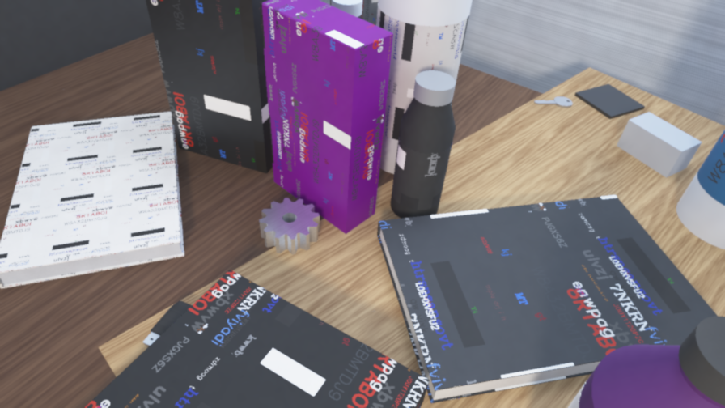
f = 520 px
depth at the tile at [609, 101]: 620 millimeters
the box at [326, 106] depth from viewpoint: 372 millimeters
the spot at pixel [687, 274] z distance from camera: 427 millimeters
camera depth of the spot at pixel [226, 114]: 460 millimeters
